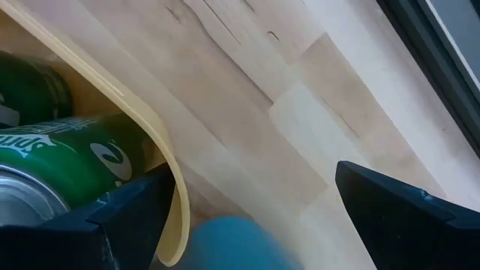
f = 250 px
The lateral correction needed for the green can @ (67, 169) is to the left.
